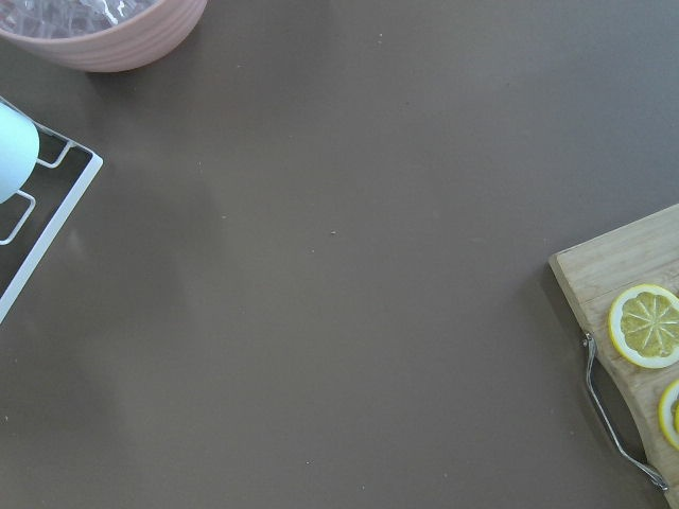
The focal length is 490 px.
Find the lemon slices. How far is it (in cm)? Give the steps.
Position in the image: (647, 325)
Opposite edges: (642, 284), (642, 367)
Apparent size = 367 - 284 = 83 px
Real size: about 5.9 cm
Depth = focal length * real size / apparent size = 490 * 5.9 / 83 = 34.8 cm
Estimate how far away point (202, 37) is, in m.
0.44
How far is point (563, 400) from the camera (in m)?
0.36
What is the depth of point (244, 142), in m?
0.42
